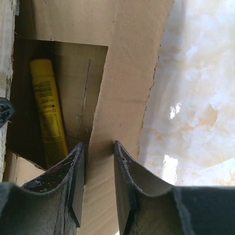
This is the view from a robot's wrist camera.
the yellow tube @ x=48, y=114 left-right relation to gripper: left
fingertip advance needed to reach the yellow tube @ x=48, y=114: 67 millimetres
